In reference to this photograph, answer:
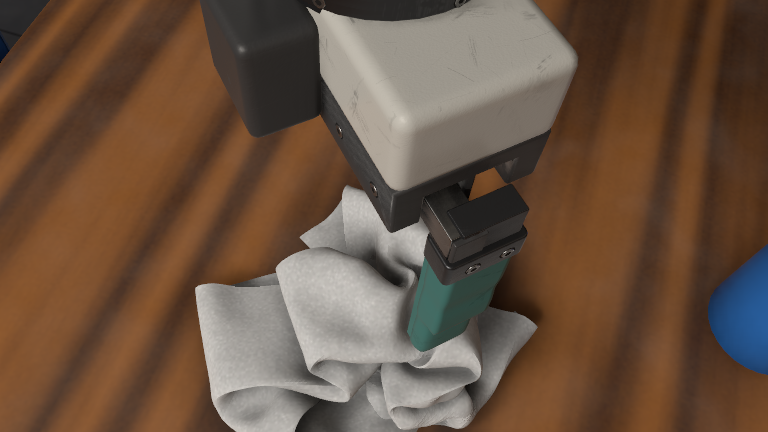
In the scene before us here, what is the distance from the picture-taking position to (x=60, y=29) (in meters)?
0.481

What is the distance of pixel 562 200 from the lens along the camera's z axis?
1.426 feet

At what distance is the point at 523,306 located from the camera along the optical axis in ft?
1.307

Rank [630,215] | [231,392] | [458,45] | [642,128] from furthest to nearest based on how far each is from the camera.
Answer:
[642,128], [630,215], [231,392], [458,45]

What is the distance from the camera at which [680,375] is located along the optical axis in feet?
1.257

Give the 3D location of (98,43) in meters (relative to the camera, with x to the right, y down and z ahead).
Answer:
(-0.191, -0.116, 0.477)

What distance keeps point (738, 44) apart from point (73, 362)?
480 mm

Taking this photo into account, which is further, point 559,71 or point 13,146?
point 13,146

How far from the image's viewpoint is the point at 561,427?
1.200 ft

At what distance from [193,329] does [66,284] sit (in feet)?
0.250

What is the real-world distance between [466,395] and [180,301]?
16.2 cm

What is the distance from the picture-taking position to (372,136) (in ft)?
0.543

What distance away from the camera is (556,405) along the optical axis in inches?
14.62

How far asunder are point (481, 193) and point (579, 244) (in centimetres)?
6.5

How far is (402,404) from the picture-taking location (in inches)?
13.10

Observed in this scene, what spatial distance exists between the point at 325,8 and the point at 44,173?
0.327 m

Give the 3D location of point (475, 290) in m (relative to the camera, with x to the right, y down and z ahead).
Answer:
(0.027, 0.022, 0.213)

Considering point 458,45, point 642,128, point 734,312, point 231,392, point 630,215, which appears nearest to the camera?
point 458,45

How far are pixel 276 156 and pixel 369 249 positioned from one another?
9.6cm

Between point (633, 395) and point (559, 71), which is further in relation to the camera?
point (633, 395)

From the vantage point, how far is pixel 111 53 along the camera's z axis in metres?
0.473

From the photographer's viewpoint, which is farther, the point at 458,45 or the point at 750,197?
the point at 750,197

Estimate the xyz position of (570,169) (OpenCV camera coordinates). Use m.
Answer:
(0.117, -0.029, 0.447)
